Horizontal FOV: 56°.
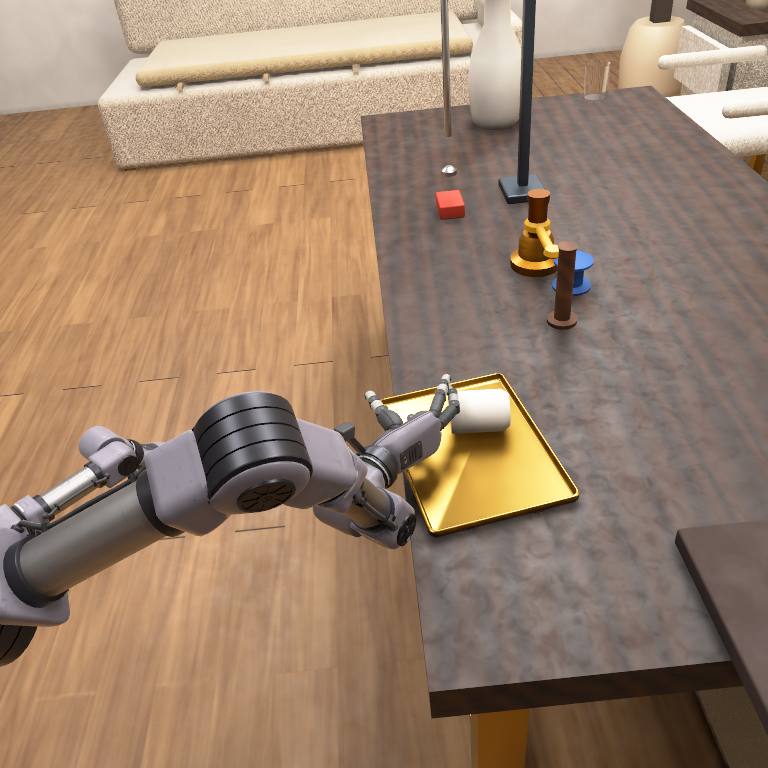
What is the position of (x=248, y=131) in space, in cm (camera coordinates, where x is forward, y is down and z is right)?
(418.0, -144.9, -77.8)

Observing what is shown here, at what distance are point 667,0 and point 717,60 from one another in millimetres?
1443

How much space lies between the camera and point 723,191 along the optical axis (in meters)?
1.74

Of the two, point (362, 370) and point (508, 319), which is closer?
point (508, 319)

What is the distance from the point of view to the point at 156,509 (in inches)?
25.36

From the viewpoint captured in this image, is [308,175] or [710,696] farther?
[308,175]

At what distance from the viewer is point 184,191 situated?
3.98 meters

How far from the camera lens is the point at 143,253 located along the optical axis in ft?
11.24

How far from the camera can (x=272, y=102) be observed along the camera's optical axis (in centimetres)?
408.9

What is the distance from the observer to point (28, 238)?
366.4cm

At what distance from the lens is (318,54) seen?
403.3 centimetres

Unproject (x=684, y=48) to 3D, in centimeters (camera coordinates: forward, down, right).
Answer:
(372.1, -171.4, 153.5)

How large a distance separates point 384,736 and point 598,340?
94.2cm

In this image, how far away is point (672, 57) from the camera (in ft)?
10.41

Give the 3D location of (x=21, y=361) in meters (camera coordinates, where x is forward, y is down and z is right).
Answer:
(2.791, -0.086, -1.389)

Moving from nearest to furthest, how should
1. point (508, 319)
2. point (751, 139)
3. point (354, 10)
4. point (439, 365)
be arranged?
1. point (439, 365)
2. point (508, 319)
3. point (751, 139)
4. point (354, 10)

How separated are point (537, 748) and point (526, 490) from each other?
76.5 centimetres

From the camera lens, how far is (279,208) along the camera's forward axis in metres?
3.70

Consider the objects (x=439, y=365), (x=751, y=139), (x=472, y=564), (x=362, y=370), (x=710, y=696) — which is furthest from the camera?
(x=751, y=139)

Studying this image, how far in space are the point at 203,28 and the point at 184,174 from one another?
1.15 m

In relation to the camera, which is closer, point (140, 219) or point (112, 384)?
point (112, 384)

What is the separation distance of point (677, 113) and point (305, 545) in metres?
1.66

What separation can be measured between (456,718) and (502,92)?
1.66m
